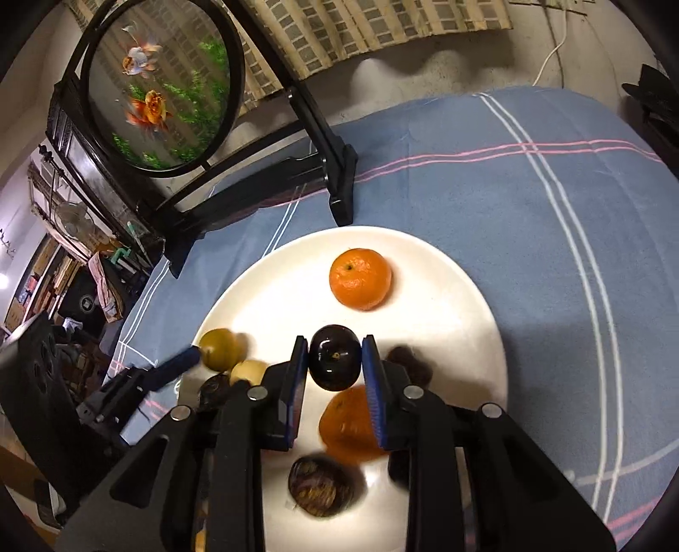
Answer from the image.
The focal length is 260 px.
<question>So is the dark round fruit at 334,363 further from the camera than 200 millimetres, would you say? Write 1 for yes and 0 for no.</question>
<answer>0</answer>
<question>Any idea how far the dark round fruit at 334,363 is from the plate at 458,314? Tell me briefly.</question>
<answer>Straight line: 80 millimetres.</answer>
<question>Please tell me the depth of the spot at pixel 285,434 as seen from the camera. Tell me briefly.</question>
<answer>Roughly 63 millimetres.</answer>
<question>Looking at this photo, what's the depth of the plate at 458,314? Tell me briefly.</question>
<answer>Estimated at 141 millimetres.</answer>
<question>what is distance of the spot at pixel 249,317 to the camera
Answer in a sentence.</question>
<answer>I'd say 239 millimetres.</answer>
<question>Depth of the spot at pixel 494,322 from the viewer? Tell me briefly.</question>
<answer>Around 118 millimetres.</answer>
